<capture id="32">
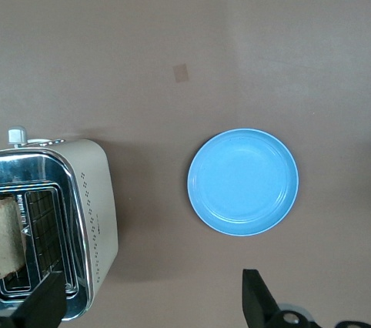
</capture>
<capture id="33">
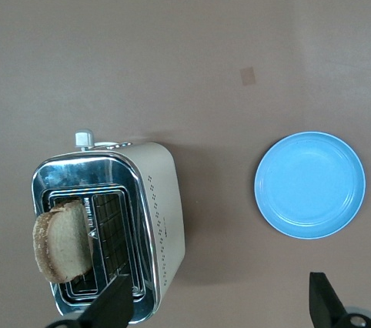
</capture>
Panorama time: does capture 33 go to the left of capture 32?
Yes.
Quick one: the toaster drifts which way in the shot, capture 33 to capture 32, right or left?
Left.
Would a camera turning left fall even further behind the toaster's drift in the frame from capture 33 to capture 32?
No.
